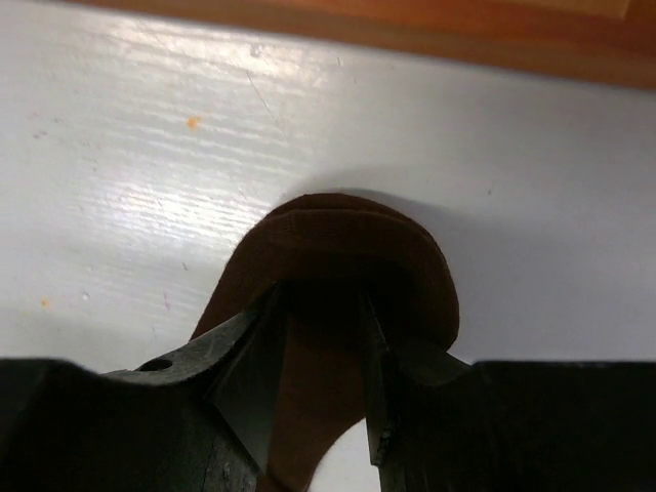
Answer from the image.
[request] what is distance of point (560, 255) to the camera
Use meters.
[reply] It's about 0.137 meters away.
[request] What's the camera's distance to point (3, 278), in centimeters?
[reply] About 17.2 centimeters.
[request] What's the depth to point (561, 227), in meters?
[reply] About 0.134 meters from the camera.
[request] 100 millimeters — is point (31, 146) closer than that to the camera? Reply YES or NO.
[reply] NO
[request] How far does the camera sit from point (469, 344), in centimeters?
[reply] I'd estimate 15.3 centimeters.
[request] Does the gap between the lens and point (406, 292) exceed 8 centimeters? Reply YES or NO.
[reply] YES
